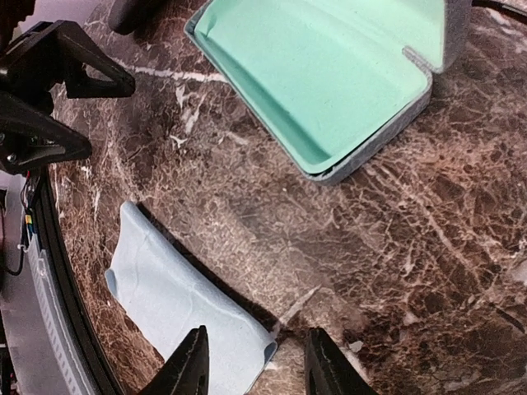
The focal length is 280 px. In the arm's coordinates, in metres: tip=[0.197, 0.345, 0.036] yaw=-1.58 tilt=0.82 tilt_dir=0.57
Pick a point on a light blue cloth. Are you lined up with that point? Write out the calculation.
Light blue cloth: pixel (169, 299)
Where the gripper would land if lowered vertically: (289, 324)
Gap right in the picture ~ -0.076 m
Gap up in the picture ~ 0.005 m
Picture right, in the arm's axes = (cos(yaw), sin(yaw)) = (cos(-1.58), sin(-1.58)) = (-0.009, -1.000)
Picture up, in the arm's axes = (-sin(yaw), cos(yaw)) = (1.000, -0.009)
Move = gap right * picture right + gap up * picture up = -0.076 * (-0.009, -1.000) + 0.005 * (1.000, -0.009) = (0.006, 0.076) m
Target = tip + move = (0.197, 0.345) + (0.006, 0.076) = (0.203, 0.421) m
Length of the move = sqrt(0.006**2 + 0.076**2) = 0.076 m
Lined up (within 0.02 m)? 0.076 >= 0.02, so no
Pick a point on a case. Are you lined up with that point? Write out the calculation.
Case: pixel (333, 73)
Where the gripper would land if lowered vertically: (289, 324)
Gap right in the picture ~ 0.029 m
Gap up in the picture ~ 0.116 m
Picture right, in the arm's axes = (cos(yaw), sin(yaw)) = (cos(-1.58), sin(-1.58)) = (-0.009, -1.000)
Picture up, in the arm's axes = (-sin(yaw), cos(yaw)) = (1.000, -0.009)
Move = gap right * picture right + gap up * picture up = 0.029 * (-0.009, -1.000) + 0.116 * (1.000, -0.009) = (0.116, -0.030) m
Target = tip + move = (0.197, 0.345) + (0.116, -0.030) = (0.313, 0.315) m
Length of the move = sqrt(0.116**2 + (-0.030)**2) = 0.120 m
Lined up (within 0.02 m)? 0.120 >= 0.02, so no
